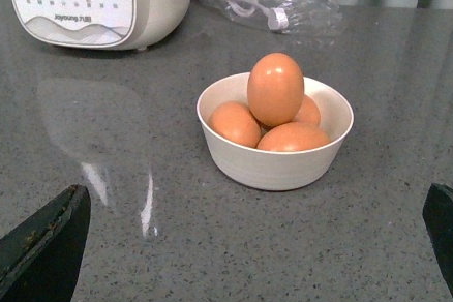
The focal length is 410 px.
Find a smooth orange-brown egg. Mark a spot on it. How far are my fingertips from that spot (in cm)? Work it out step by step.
Where the fingertips would meet: pixel (248, 196), depth: about 10.0 cm
Smooth orange-brown egg: pixel (294, 136), depth: about 28.9 cm
Ahead = object depth - fingertip depth = 28.9 - 10.0 = 18.9 cm
Right of the fingertips: about 4.7 cm
Down from the fingertips: about 0.0 cm
Straight-line distance = sqrt(ahead^2 + right^2 + down^2) = sqrt(18.9^2 + 4.7^2 + 0.0^2) = 19.5 cm
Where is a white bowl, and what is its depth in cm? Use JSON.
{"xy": [267, 171], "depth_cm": 28.2}
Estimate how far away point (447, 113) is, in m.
0.400
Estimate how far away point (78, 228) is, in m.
0.092
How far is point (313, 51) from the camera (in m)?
0.531
